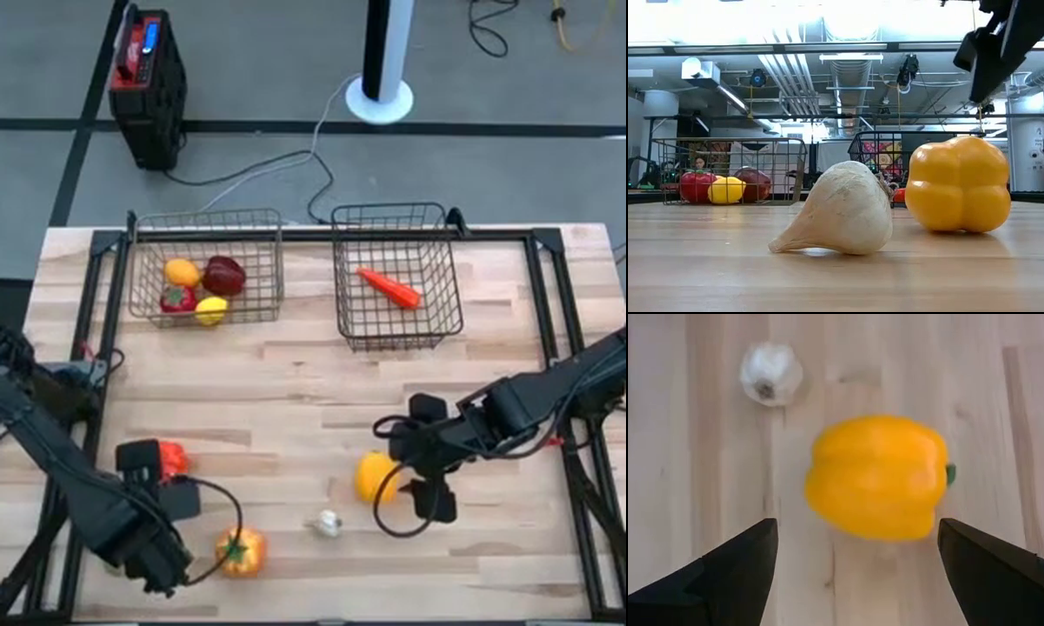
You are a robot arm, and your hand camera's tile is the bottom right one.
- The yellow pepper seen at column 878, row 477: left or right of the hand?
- Right
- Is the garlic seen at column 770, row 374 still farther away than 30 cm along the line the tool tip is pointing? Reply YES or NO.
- NO
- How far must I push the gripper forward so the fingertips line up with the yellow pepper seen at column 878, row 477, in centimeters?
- 5.5 cm
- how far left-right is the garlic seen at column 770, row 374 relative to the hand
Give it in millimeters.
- Left by 56 mm
